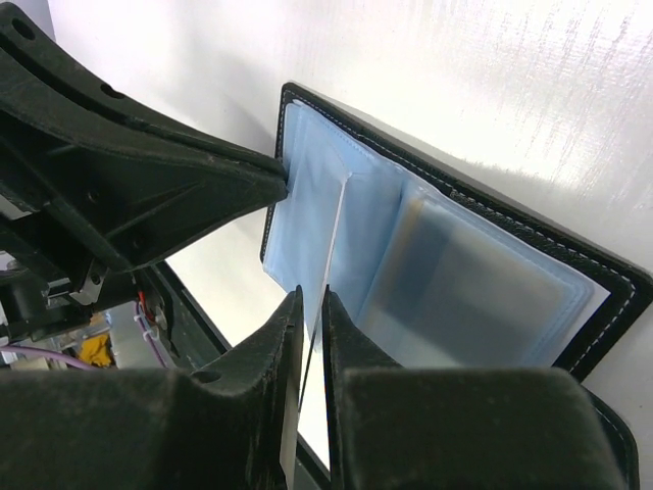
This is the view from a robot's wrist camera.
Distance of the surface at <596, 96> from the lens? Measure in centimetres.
Roughly 9.5 cm from the viewpoint.

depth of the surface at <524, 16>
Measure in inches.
Looks like 4.0 in.

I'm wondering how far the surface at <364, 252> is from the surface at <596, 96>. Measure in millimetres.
89 mm or so.

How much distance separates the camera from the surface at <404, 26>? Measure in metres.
It's about 0.129 m away.

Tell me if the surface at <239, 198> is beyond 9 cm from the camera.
Yep

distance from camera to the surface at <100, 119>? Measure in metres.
Looks like 0.145 m.

